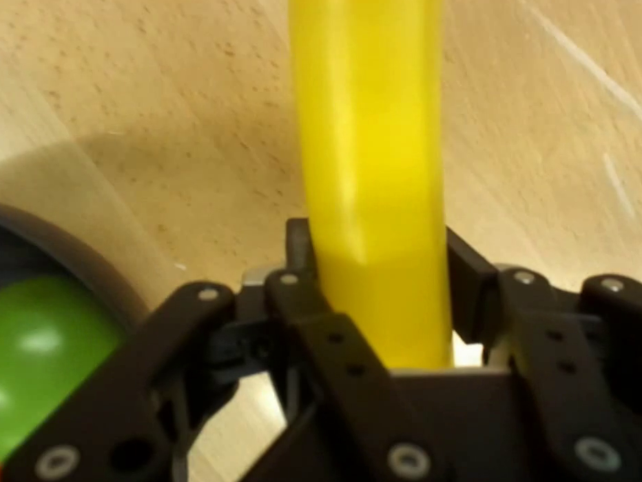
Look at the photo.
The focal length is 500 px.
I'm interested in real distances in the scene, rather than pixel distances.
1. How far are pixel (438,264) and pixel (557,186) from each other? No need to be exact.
about 4 inches
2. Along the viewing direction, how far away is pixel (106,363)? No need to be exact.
about 4 inches
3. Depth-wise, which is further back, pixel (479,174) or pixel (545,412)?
pixel (479,174)
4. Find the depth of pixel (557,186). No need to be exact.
about 8 inches
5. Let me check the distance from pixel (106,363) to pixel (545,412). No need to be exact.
about 3 inches
